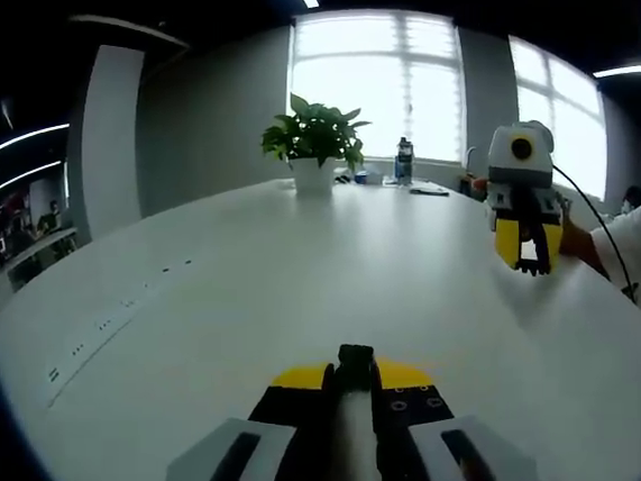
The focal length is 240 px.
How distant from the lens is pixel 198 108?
2.18 meters

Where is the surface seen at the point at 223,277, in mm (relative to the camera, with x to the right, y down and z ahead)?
(-111, 40, 254)

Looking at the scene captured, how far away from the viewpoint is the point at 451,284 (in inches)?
8.28

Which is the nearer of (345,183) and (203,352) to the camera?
(203,352)

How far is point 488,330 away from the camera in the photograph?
0.458 feet

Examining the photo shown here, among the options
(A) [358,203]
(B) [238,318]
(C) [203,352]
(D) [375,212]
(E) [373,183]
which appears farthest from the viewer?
(E) [373,183]

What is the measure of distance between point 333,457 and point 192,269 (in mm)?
274

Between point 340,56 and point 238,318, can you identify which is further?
point 340,56

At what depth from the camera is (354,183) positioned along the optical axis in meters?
1.16

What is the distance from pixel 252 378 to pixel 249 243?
0.26 m

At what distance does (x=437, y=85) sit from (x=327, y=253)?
238.1cm

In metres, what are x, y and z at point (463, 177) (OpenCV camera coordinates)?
(1.350, -0.634, 1.933)

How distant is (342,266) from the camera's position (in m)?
0.27

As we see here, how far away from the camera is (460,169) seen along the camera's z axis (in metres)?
1.93

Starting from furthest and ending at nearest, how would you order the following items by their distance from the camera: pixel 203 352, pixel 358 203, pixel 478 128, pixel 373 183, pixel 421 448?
1. pixel 478 128
2. pixel 373 183
3. pixel 358 203
4. pixel 203 352
5. pixel 421 448

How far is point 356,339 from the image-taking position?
0.505ft

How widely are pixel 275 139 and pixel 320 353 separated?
807 millimetres

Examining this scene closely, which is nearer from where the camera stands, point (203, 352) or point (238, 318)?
point (203, 352)

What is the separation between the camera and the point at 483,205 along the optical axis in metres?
0.64

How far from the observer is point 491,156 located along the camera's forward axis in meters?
0.20

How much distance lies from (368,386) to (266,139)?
87.5 cm

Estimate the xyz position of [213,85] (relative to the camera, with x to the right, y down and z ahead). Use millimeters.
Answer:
(-1240, -1731, 2062)

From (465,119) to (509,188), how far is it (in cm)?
221.7
